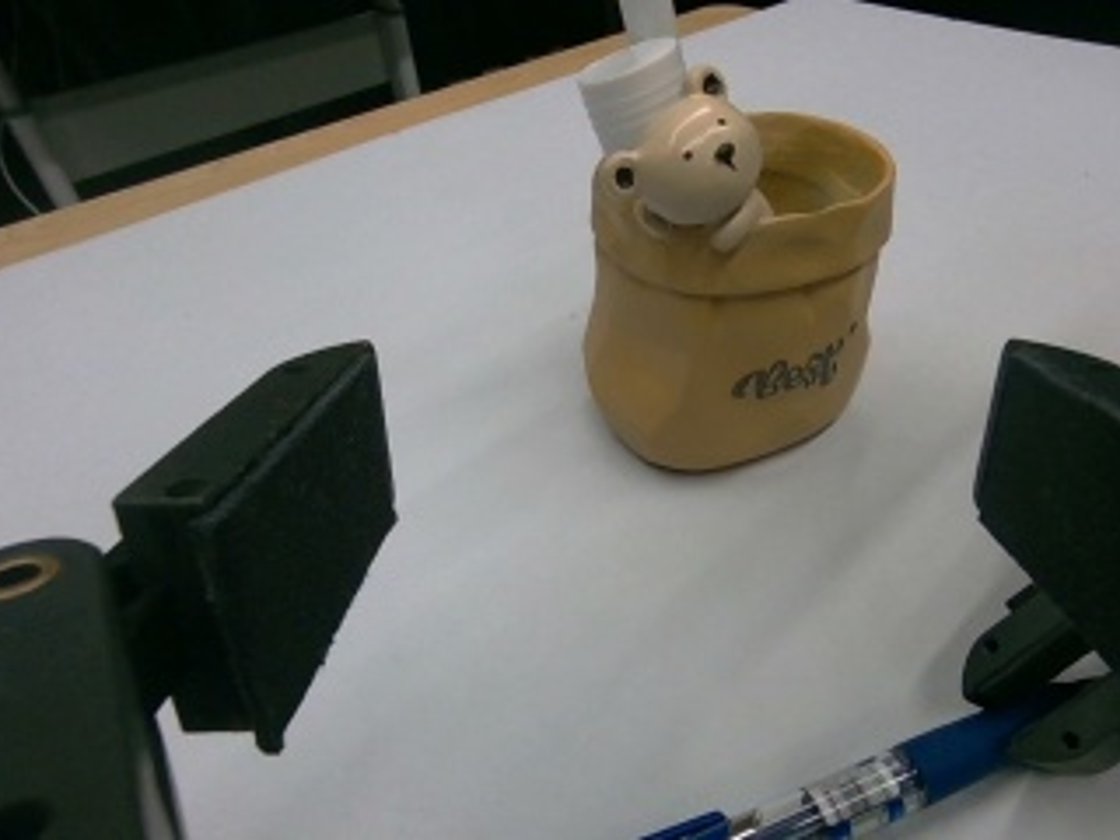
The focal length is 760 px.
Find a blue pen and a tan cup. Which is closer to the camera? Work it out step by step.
Blue pen: pixel (904, 778), depth ≈ 14.5 cm
Tan cup: pixel (729, 334), depth ≈ 19.0 cm
Compare the depths: 14.5 < 19.0
Closer: blue pen
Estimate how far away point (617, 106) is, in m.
0.177
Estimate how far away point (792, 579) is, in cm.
19.4
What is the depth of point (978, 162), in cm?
37.5
